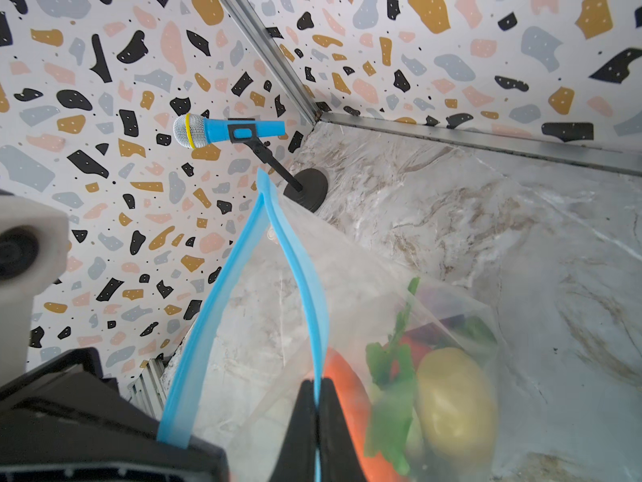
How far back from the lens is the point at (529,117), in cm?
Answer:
39 cm
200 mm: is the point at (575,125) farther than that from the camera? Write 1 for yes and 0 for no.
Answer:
1
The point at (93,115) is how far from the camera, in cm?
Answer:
46 cm
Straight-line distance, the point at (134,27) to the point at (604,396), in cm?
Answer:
79 cm
